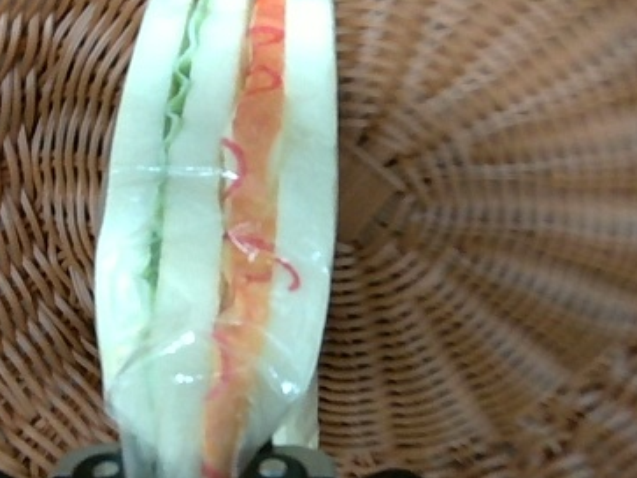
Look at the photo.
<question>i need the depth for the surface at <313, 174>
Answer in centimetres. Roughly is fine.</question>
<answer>15 centimetres</answer>
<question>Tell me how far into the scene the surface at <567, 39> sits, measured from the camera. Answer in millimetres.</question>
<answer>210 millimetres</answer>
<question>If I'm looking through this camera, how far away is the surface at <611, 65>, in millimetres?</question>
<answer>211 millimetres</answer>
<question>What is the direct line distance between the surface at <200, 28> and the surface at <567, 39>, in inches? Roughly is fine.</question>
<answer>5 inches</answer>
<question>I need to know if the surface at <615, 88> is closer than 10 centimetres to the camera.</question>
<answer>no</answer>
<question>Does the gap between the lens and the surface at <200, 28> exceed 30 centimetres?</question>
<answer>no</answer>
